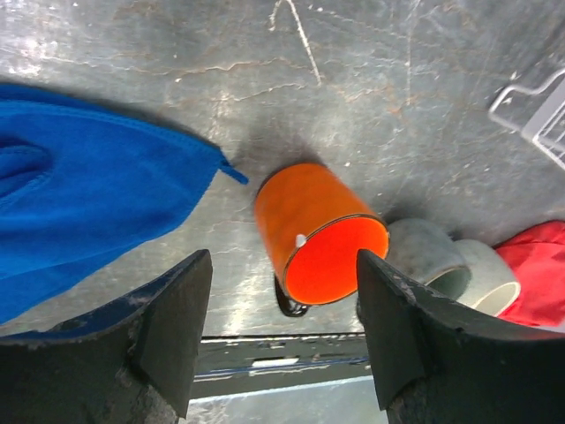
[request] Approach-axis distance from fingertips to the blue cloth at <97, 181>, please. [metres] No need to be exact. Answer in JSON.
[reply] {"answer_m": 0.09}
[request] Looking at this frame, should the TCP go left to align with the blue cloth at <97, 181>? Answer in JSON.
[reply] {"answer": true}
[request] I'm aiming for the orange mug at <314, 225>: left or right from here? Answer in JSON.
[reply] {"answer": "right"}
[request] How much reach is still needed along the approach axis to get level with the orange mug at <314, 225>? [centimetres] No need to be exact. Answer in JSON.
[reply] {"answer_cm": 6}
